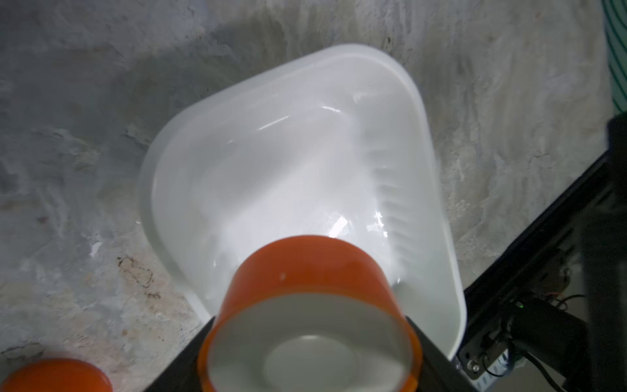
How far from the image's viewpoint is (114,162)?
156mm

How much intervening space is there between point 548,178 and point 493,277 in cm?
13.2

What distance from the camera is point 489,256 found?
27.0cm

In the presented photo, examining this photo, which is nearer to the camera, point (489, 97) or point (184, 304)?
point (184, 304)

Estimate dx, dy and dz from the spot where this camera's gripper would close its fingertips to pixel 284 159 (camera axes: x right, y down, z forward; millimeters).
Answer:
(-20, -81, 82)

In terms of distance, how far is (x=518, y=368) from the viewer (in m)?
0.308

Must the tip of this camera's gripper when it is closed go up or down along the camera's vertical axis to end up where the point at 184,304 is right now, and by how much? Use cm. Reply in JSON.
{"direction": "down", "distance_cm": 3.4}

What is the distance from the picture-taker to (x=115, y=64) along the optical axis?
0.479 ft

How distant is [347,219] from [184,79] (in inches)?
6.53

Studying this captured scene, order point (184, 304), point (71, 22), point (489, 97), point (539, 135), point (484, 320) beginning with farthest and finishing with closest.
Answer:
point (484, 320), point (539, 135), point (489, 97), point (184, 304), point (71, 22)

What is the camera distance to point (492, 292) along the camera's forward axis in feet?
0.937

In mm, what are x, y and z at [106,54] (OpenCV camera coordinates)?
(-134, -89, 144)

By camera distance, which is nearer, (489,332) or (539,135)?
(539,135)

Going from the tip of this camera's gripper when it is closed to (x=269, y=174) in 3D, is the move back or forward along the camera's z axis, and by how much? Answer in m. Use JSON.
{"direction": "forward", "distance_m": 0.081}

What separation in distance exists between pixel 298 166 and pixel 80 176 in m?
0.154

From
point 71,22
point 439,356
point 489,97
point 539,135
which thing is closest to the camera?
point 439,356

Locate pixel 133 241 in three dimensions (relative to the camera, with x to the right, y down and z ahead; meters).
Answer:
(-0.135, 0.031, 0.168)

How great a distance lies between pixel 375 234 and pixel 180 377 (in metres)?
0.183

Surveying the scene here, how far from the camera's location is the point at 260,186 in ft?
0.579

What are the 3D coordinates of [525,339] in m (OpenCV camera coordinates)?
(0.268, 0.163, 0.271)

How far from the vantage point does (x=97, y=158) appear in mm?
153

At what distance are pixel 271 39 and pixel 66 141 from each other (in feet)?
0.513

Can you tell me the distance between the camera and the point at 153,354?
188 millimetres

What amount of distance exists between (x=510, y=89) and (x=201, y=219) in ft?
1.065

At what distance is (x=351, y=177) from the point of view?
19.7 cm

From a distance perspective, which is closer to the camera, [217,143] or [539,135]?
[217,143]

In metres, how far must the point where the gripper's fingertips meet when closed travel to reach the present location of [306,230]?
0.104
